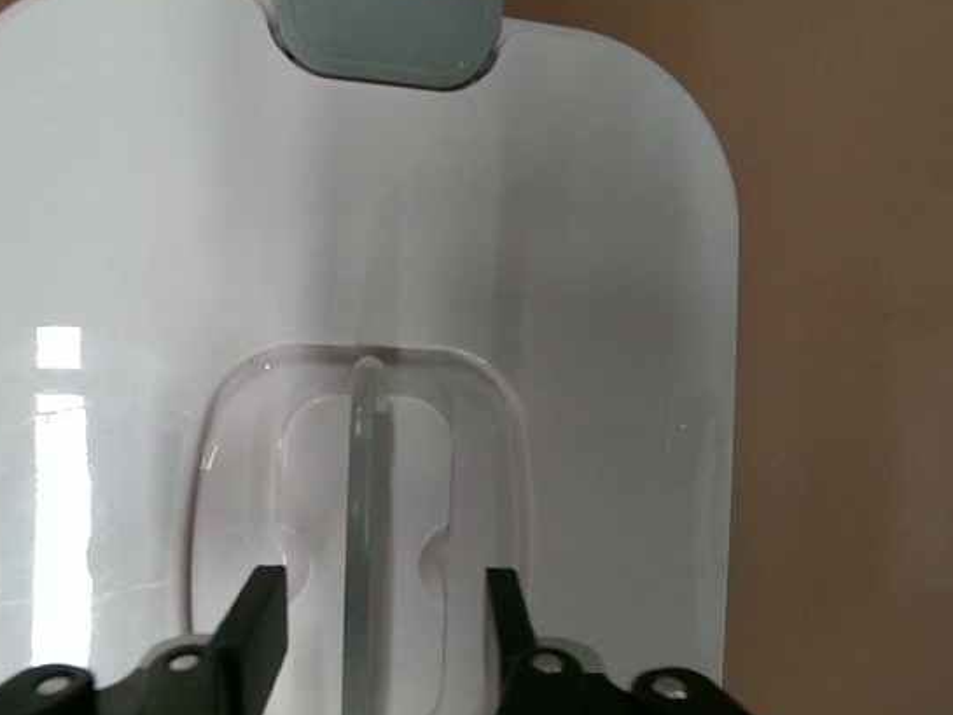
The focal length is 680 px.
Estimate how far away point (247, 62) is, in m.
0.19
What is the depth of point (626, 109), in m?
0.21
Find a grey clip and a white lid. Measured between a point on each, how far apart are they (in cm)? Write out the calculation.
Grey clip: pixel (385, 27), depth ≈ 19.2 cm
White lid: pixel (317, 236), depth ≈ 19.2 cm
Offset in the image plane ≈ 6.3 cm
Depth offset = 19.2 − 19.2 = 0.0 cm
Straight-line distance = √(offset in the image plane² + depth offset²) = √(6.3² + 0.0²) = 6.3 cm
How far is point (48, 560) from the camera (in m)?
0.18
